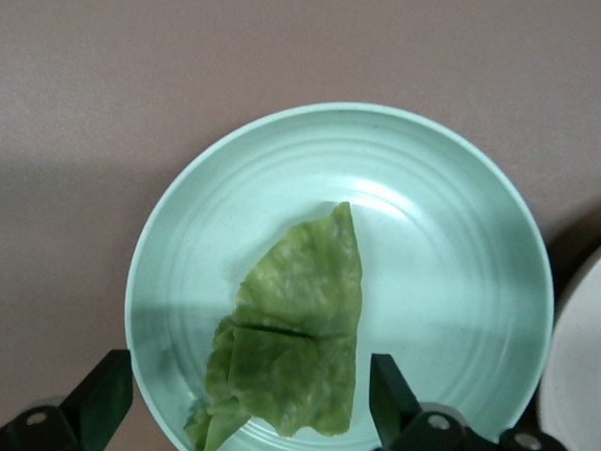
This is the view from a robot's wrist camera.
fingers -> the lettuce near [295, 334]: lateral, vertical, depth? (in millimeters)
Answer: 19 to the right, 3 up and 34 forward
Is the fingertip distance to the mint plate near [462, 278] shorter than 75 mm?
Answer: no
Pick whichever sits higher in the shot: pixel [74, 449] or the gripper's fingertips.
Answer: the gripper's fingertips
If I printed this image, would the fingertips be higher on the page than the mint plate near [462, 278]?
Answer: no
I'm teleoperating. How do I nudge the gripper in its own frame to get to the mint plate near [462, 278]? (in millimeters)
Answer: 104 to the right, 28 up and 42 forward
